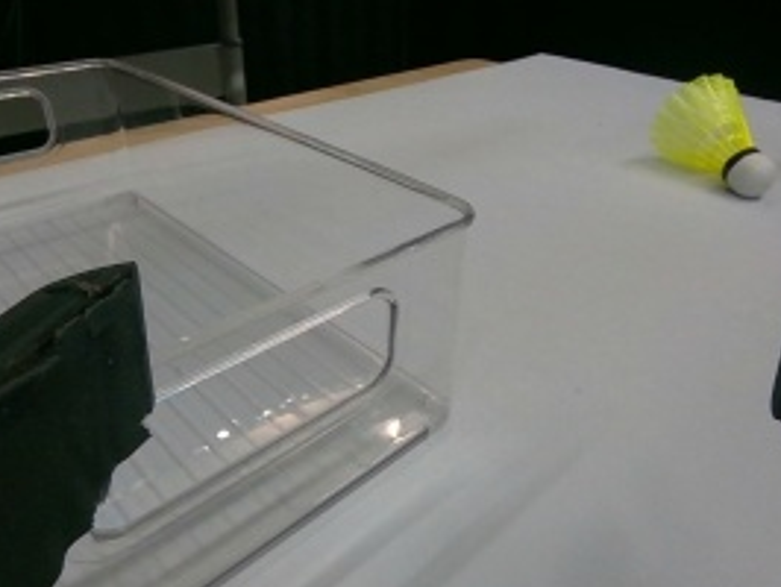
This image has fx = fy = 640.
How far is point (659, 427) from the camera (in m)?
0.223
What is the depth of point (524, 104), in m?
0.564
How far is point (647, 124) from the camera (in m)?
0.527
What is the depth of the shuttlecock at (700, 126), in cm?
42.9
